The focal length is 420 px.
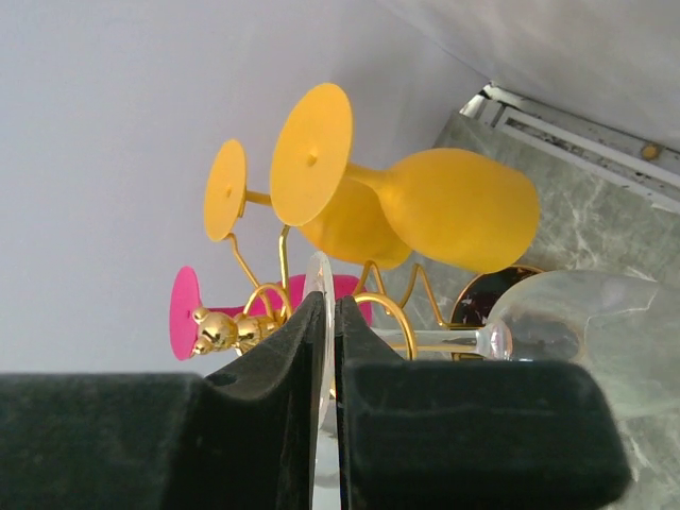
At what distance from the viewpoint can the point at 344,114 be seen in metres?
0.193

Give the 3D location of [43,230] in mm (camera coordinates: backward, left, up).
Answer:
(-382, 282, 20)

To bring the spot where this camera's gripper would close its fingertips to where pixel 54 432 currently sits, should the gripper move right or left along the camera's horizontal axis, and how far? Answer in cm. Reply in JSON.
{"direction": "left", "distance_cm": 1.9}

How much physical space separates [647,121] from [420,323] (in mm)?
323

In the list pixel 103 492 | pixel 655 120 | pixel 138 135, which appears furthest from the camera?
pixel 138 135

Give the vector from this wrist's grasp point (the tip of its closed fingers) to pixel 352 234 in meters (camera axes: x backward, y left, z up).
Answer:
(-0.188, -0.007, 0.031)

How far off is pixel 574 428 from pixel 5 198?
450mm

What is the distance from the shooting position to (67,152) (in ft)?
1.170

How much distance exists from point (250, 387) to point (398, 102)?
0.471m

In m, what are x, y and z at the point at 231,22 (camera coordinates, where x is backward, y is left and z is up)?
(-0.361, 0.102, 0.200)

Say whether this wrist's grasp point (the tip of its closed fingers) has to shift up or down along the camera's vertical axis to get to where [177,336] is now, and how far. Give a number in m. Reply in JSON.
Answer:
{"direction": "down", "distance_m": 0.051}

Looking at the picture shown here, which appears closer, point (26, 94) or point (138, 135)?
point (26, 94)

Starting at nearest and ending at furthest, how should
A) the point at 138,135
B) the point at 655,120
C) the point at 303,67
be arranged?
the point at 655,120, the point at 138,135, the point at 303,67

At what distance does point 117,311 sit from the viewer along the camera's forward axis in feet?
1.542

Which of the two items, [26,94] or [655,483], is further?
[26,94]

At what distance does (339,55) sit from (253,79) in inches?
3.60

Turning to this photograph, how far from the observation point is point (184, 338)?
32.6 cm

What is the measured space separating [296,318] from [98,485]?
88 millimetres

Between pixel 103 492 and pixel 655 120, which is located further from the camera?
pixel 655 120

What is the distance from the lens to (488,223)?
25.9cm

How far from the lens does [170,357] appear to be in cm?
54.4

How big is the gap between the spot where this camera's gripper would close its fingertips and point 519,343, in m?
0.111

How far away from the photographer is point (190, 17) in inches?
13.55

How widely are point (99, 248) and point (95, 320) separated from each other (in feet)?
0.313

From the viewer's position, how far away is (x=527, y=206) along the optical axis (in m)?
0.275

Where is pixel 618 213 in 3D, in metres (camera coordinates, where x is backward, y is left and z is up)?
(-0.374, -0.245, 0.035)

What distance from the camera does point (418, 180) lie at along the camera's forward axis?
9.70 inches
